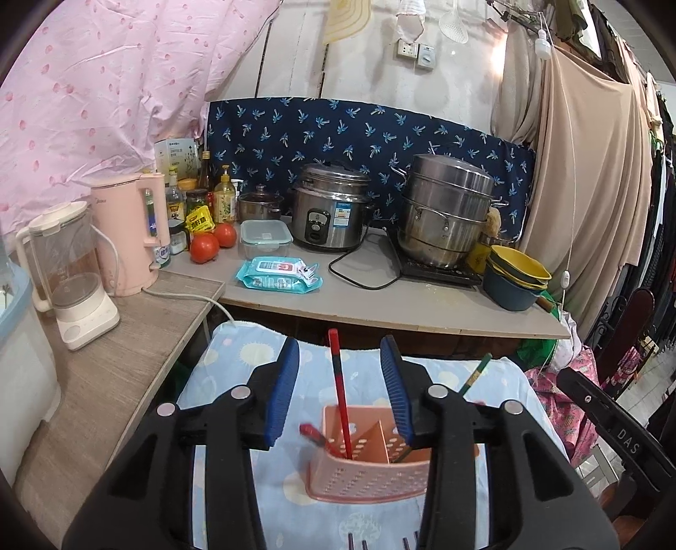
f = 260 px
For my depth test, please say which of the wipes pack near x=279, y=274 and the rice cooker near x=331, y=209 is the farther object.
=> the rice cooker
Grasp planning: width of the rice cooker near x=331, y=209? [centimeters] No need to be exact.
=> 25 centimeters
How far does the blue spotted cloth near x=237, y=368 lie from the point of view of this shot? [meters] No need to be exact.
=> 0.39 meters
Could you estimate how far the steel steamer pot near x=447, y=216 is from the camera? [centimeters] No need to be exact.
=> 66 centimeters
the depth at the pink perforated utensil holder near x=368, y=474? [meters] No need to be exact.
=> 0.18 meters
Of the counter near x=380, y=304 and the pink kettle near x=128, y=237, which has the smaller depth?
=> the pink kettle
